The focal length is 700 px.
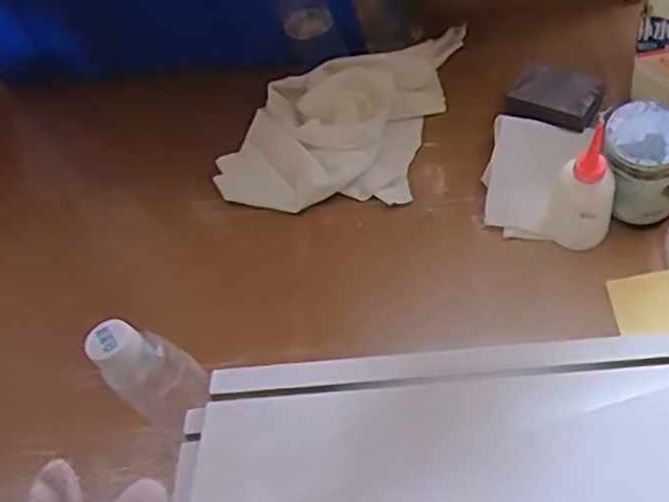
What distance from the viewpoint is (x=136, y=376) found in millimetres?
567

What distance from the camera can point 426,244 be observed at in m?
0.752

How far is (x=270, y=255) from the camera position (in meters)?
0.812

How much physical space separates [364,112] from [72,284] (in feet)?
1.229

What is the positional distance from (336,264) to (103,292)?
0.847 feet

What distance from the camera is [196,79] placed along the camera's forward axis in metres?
1.154

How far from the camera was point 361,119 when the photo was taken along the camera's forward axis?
0.820 meters

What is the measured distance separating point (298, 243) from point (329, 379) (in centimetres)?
45.1

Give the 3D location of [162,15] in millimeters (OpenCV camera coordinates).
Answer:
(-234, -336, 1047)

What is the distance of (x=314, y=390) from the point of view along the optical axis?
359 mm

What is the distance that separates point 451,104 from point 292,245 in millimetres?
260

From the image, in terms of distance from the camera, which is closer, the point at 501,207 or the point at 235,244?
the point at 501,207

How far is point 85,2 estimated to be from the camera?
38.78 inches

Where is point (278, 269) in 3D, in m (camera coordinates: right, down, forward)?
(-0.056, 0.020, 0.805)

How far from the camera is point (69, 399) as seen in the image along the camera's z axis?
81.5cm

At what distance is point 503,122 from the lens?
0.757m

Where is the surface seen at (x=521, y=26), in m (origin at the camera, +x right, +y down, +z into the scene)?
(0.247, -0.297, 0.878)

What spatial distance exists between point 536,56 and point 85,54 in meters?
0.660

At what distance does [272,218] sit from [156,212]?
0.479 ft
